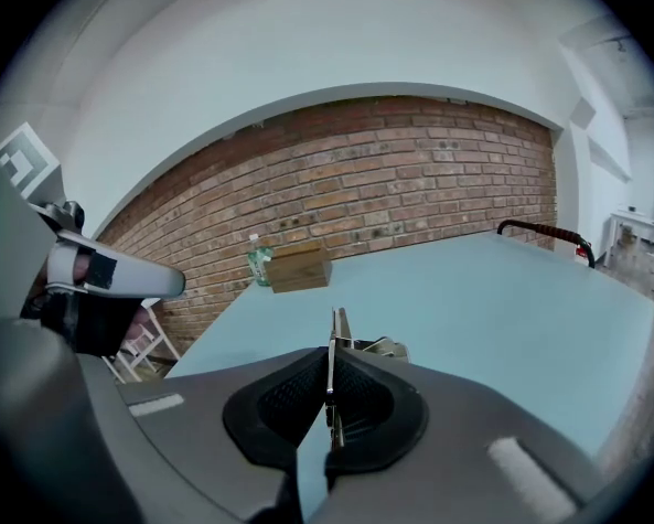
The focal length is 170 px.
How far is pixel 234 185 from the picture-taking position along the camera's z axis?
0.669 m

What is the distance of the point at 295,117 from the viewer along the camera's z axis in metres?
0.571

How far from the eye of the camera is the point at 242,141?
60.6cm

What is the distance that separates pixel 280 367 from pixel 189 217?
0.994 meters

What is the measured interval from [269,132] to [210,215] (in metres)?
0.476

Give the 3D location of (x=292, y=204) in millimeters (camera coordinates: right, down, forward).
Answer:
(-146, -246, 687)

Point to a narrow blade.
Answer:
[335,330]

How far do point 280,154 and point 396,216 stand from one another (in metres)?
0.560

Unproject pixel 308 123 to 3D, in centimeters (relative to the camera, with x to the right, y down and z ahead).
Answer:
(-7.9, -57.9, 57.8)

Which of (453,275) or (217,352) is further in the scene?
(453,275)

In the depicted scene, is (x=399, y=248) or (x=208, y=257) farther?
(x=208, y=257)

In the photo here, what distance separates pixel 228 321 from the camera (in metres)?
0.424

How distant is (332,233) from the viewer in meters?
0.715

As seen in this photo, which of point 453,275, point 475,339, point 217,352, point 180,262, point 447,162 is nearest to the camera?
point 475,339

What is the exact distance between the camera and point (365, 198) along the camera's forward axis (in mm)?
664

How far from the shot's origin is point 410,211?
2.191 ft

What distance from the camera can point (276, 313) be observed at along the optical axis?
1.373 ft

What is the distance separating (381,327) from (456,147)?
85.9cm
